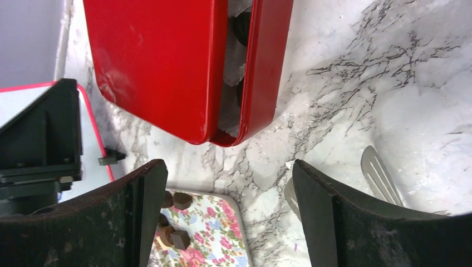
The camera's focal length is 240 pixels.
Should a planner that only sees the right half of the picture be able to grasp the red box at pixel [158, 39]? no
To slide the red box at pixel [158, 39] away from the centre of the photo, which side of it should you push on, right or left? right
